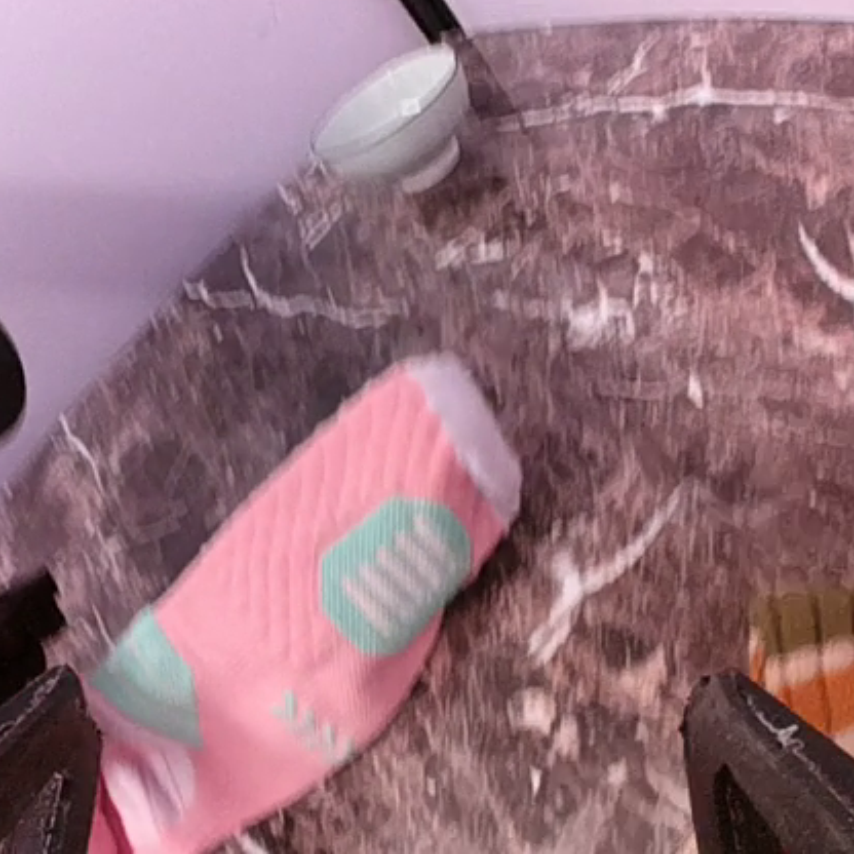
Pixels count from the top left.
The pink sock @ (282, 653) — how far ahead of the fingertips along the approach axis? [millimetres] Approx. 87 mm.
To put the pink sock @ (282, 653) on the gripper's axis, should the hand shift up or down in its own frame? Down.
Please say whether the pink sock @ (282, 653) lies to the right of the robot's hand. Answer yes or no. No.
